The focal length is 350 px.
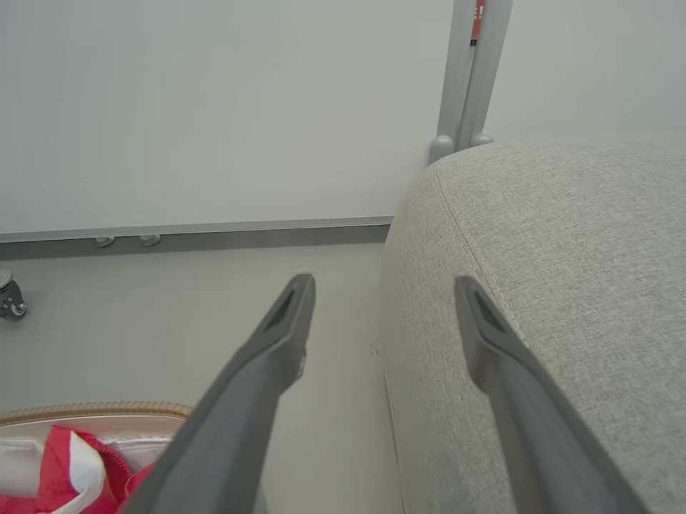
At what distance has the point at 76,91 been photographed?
1.780 ft

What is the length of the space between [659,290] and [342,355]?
17.35 inches

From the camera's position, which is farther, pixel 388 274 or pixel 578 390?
pixel 388 274

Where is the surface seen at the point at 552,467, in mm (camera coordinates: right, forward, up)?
(34, 51, -34)

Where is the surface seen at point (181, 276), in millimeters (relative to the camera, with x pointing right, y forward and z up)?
(-314, 706, -39)

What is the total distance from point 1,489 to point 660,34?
3.271 feet

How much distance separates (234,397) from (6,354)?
740 mm

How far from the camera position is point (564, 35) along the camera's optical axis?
0.493 meters

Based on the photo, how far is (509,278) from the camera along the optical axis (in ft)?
0.617

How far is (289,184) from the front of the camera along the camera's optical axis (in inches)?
25.07

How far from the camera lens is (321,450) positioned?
0.430m

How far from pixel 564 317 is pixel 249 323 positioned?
52.3 centimetres

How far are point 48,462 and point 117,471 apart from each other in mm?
58

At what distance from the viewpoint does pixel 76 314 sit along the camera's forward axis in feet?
2.101

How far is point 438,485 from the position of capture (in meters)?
0.182

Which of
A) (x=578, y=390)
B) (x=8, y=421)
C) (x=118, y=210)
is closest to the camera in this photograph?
(x=578, y=390)

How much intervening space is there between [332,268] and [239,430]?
25.16 inches

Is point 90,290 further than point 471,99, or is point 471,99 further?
point 90,290

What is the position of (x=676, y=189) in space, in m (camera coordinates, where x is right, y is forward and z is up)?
(0.214, 0.205, 0.044)

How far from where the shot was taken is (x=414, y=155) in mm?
607

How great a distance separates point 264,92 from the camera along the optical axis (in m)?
0.546

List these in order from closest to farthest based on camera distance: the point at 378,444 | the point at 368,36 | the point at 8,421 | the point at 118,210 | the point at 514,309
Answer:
the point at 514,309 → the point at 8,421 → the point at 378,444 → the point at 368,36 → the point at 118,210
